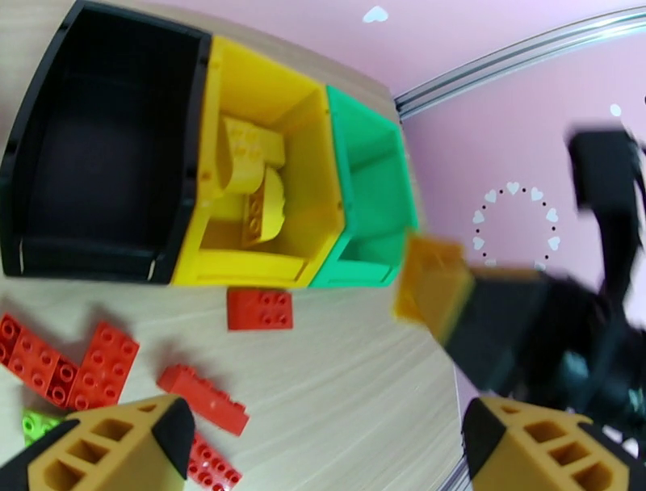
To place the black bin at <99, 167> at the yellow bin at <252, 89>, which direction across the image would it travel, left or right?
Answer:
Right
In the image, does the yellow bin at <252, 89> appear up or down from the black bin at <99, 167>?
Answer:
Up
